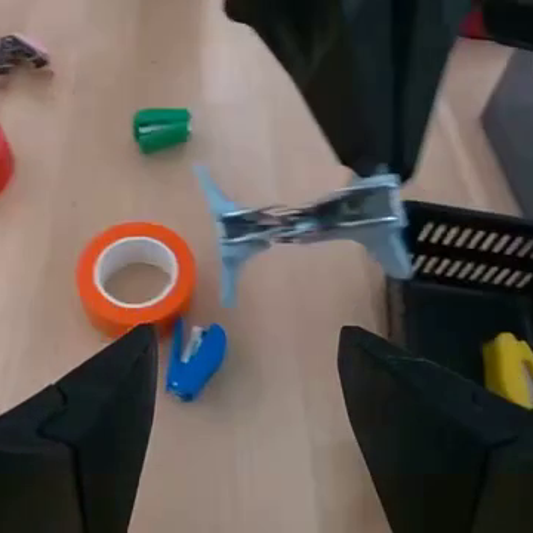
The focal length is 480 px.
The arm must reach the teal staple remover at x=360, y=215, starting from the orange tape at x=129, y=243; which direction across the image is that, left or right?
right
If I'm facing the camera, should I look to my left or right of the orange tape at x=129, y=243 to find the teal staple remover at x=360, y=215?
left
